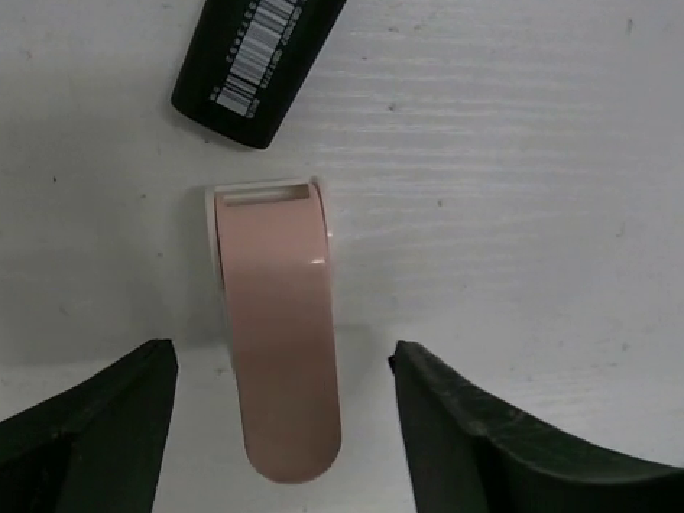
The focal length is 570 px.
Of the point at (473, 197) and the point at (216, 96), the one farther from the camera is the point at (473, 197).
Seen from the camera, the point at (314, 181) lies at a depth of 5.6 inches.
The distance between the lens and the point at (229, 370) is 6.2 inches.
